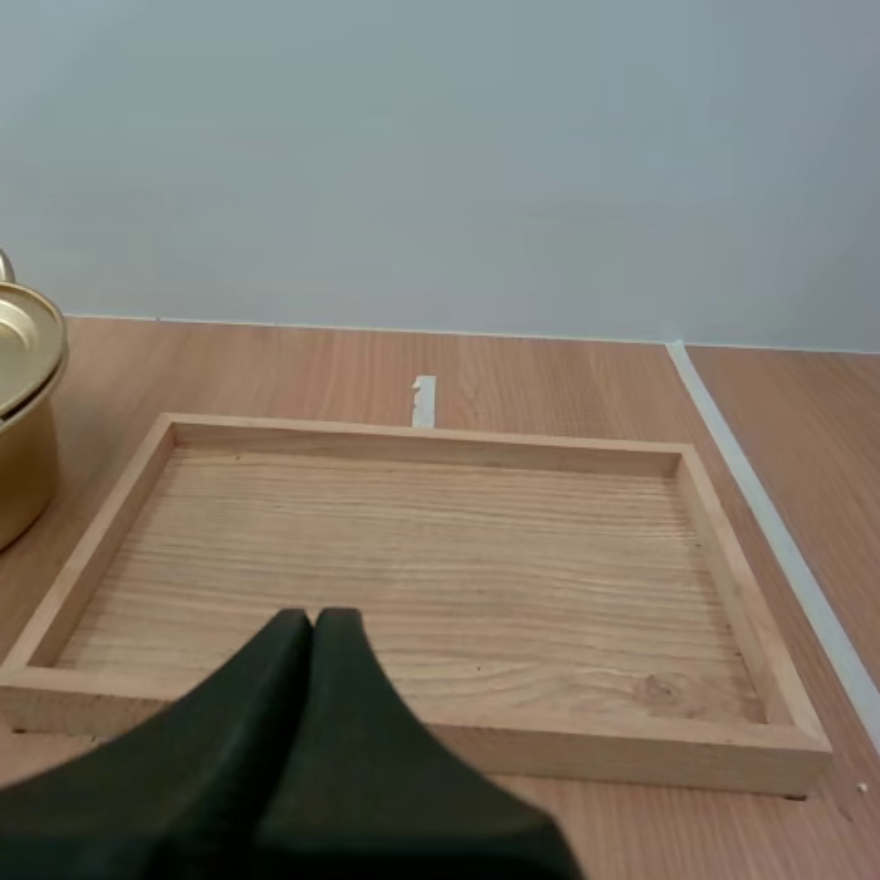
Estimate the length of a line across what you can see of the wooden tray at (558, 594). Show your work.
True size ≈ 26.0 cm
Edges: (64, 570), (773, 622)
Apparent size = √((773 - 64)² + (622 - 570)²) = 711 px
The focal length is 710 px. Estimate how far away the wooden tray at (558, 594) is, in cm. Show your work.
Distance from the camera = focal length · true size / apparent size = 710 · 26.0 / 711 = 26.0 cm
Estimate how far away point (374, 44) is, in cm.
37.8
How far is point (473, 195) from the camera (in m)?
0.425
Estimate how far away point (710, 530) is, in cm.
29.5
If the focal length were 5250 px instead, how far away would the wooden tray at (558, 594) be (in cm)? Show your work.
Distance from the camera = focal length · true size / apparent size = 5250 · 26.0 / 711 = 192.0 cm
